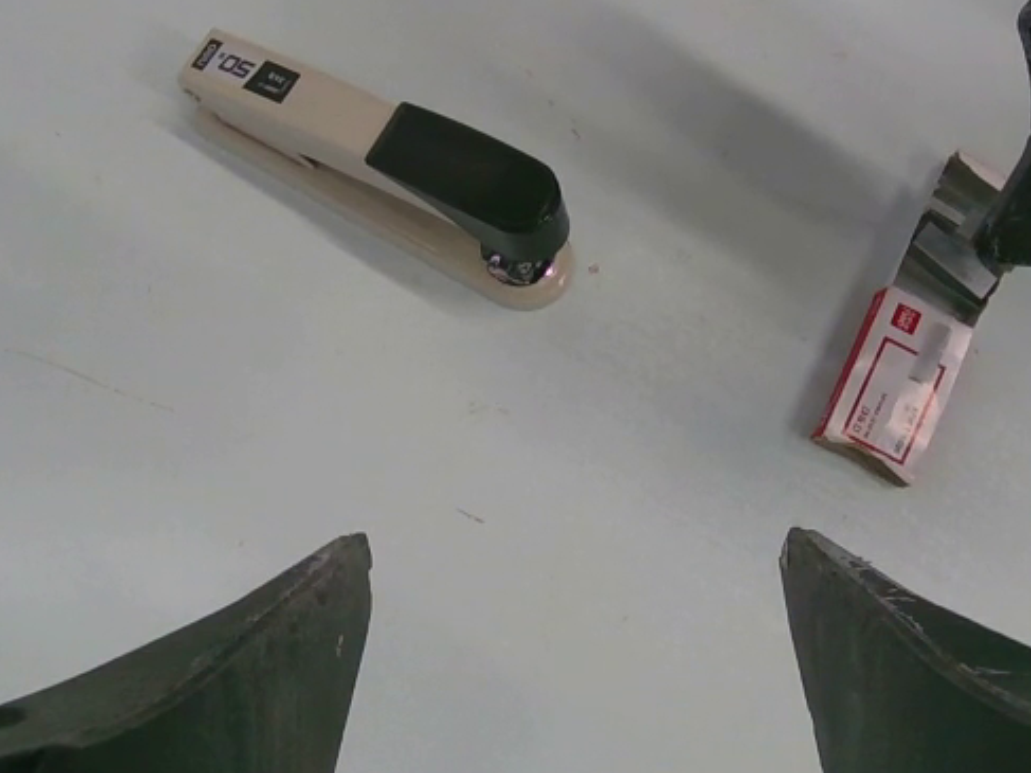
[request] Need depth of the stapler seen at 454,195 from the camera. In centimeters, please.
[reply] 27.4 cm
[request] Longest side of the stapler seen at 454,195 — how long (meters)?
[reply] 0.159 m
